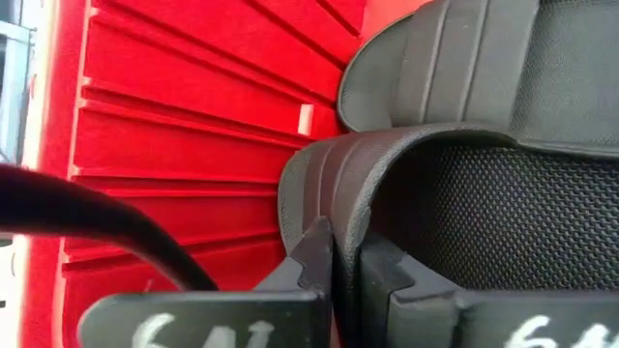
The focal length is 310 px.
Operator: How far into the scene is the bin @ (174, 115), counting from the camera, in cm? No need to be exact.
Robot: 14
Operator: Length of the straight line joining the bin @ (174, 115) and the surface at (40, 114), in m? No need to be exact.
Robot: 0.05
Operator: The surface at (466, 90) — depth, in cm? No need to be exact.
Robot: 17
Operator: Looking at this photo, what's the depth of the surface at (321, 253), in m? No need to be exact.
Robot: 0.08
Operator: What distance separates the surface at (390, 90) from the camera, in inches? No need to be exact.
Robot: 9
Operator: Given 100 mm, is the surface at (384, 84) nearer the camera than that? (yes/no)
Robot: no
